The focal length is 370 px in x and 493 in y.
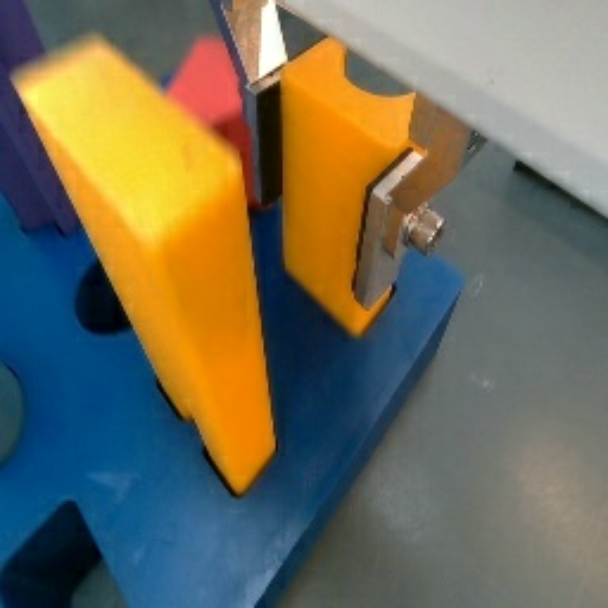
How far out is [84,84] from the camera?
0.08 m

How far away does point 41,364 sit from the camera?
0.16 m

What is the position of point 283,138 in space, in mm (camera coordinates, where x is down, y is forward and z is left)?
(-49, 144, 5)

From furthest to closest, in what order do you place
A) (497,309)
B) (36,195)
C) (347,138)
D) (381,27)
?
(497,309) > (36,195) > (347,138) > (381,27)

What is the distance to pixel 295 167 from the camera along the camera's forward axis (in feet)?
0.48

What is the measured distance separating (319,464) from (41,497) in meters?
0.10

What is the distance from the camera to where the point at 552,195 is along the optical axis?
280 mm

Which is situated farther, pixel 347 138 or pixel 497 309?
pixel 497 309

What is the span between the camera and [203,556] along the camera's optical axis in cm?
12.8

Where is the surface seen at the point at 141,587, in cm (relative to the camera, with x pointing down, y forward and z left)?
(7.1, 12.3, 5.2)

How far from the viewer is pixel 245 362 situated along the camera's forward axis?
0.311 feet

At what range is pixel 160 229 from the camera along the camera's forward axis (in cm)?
5.8

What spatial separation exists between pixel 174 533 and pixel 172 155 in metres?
0.11

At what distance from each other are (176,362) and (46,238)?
159 millimetres

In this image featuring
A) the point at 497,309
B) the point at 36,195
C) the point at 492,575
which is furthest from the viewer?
the point at 497,309

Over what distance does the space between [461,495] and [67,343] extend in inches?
7.75

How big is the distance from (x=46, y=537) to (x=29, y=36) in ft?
0.51

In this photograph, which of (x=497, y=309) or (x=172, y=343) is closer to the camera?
(x=172, y=343)

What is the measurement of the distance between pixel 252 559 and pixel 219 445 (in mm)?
40

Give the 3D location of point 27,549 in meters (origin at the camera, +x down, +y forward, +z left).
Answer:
(0.066, 0.134, 0.098)

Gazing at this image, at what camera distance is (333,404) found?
15.4 cm

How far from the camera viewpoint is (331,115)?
12.3 centimetres

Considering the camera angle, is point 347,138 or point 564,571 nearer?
point 347,138
